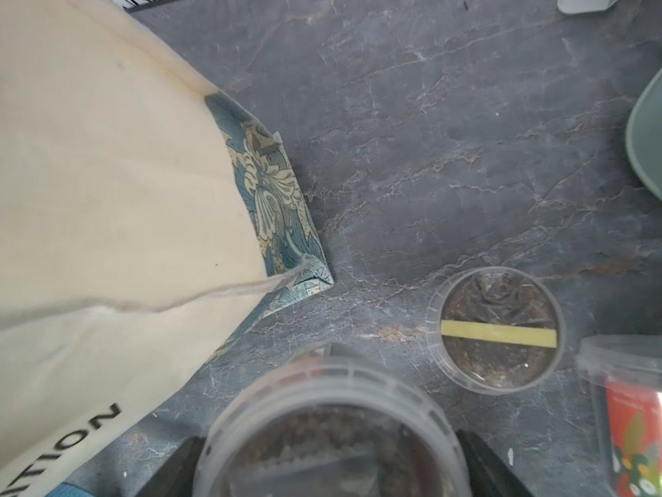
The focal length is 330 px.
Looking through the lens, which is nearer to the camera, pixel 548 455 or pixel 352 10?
pixel 548 455

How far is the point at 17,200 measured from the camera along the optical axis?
93mm

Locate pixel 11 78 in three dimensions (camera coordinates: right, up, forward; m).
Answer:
(-0.095, 0.047, 0.100)

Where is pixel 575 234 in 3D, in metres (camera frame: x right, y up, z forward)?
(0.156, 0.008, 0.213)

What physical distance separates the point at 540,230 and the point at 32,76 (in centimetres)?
26.1

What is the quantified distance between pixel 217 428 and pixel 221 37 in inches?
15.00

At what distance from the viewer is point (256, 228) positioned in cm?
18.5

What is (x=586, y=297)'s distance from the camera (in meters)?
0.203

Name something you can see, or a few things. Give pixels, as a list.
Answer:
- held jar (330, 444)

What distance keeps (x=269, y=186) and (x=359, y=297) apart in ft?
0.326

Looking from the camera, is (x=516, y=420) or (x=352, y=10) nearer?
(x=516, y=420)

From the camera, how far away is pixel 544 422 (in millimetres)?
196

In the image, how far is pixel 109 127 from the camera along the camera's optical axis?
123 millimetres

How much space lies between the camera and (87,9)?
125 millimetres

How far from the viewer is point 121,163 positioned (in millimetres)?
124

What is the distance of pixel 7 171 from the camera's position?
0.093 meters

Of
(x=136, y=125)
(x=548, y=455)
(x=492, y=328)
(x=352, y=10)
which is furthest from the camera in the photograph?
(x=352, y=10)

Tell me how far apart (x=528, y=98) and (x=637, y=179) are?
8.4cm
